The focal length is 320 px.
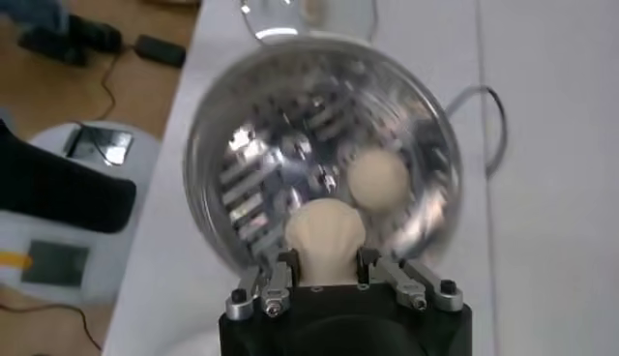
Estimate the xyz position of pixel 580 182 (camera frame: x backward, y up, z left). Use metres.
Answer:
(-0.629, -0.001, -0.530)

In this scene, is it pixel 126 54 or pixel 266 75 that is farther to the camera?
pixel 126 54

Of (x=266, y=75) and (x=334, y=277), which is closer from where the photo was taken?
(x=334, y=277)

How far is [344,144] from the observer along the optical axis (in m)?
0.39

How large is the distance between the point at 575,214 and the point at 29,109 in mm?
1859

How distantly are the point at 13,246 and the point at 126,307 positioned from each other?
725 mm

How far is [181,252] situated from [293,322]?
16.32 inches

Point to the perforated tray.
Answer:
(281, 183)

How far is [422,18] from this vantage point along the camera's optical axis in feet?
2.30

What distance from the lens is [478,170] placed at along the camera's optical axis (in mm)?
607

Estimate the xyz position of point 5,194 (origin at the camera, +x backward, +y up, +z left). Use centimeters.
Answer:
(-70.2, -2.9, 67.8)

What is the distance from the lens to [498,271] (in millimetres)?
555

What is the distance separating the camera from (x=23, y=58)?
1.38 m

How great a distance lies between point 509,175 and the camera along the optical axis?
61.5 cm

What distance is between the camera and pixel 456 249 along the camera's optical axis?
1.828ft

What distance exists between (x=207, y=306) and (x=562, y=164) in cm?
71.2

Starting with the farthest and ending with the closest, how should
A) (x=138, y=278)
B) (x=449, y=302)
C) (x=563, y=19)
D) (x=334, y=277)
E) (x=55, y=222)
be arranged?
(x=55, y=222), (x=563, y=19), (x=138, y=278), (x=334, y=277), (x=449, y=302)

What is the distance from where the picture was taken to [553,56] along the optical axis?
2.360ft
